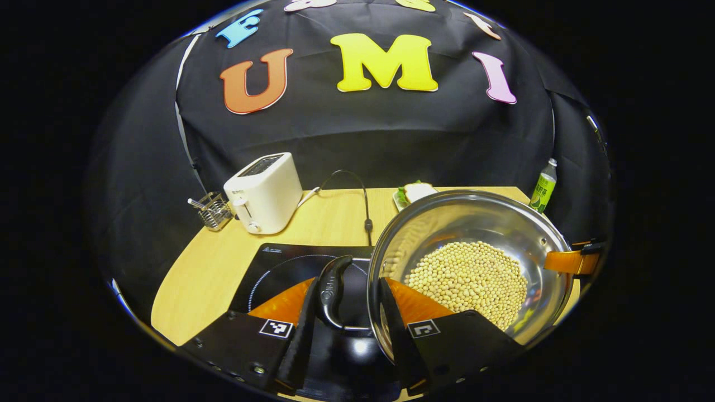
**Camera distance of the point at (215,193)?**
42.8cm

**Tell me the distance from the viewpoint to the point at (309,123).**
51.9cm

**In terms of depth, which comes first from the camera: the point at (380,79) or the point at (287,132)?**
the point at (380,79)

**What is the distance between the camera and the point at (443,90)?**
43.1cm

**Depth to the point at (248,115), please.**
47.9cm

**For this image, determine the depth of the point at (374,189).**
55.7cm

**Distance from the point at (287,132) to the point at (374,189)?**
37.2cm

